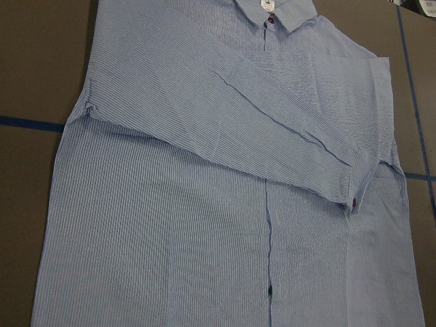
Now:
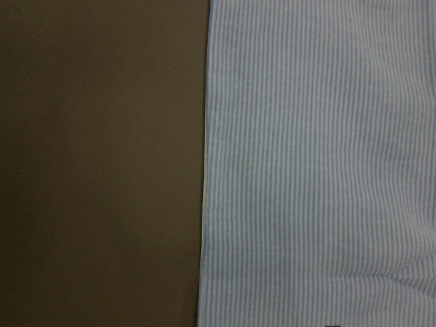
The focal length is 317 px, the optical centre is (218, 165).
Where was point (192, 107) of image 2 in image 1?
[23, 311]
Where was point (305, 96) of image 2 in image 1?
[94, 299]
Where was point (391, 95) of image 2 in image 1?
[143, 294]
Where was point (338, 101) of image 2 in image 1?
[113, 300]
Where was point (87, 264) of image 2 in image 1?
out of view
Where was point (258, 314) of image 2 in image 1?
out of view
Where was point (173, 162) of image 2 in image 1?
out of view
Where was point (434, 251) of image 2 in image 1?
out of view
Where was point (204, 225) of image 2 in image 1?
out of view
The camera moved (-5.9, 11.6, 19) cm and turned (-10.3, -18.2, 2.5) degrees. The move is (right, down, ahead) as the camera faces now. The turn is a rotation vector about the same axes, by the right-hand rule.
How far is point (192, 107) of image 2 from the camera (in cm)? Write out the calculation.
Same point in image 1: (23, 311)
Lens distortion: small
Corrected for the turn = (23, 311) rotated by (10.3, 18.2, -2.5) degrees = (154, 238)
Disparity in y = 238 − 107 = 131 px
Pixels from centre = 238 − 165 = 73 px
Depth = (focal length × move down − pixels from centre × move ahead) ÷ disparity = (317 × 11.6 − 73 × 19) ÷ 131 = (3677.2 − 1387) ÷ 131 = 2290.2 ÷ 131 = 17.5 cm
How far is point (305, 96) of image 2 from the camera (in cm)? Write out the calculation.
Same point in image 1: (94, 299)
Lens distortion: small
Corrected for the turn = (94, 299) rotated by (10.3, 18.2, -2.5) degrees = (208, 232)
Disparity in y = 232 − 96 = 136 px
Pixels from centre = 232 − 165 = 67 px
Depth = (focal length × move down − pixels from centre × move ahead) ÷ disparity = (317 × 11.6 − 67 × 19) ÷ 136 = (3677.2 − 1273) ÷ 136 = 2404.2 ÷ 136 = 17.7 cm
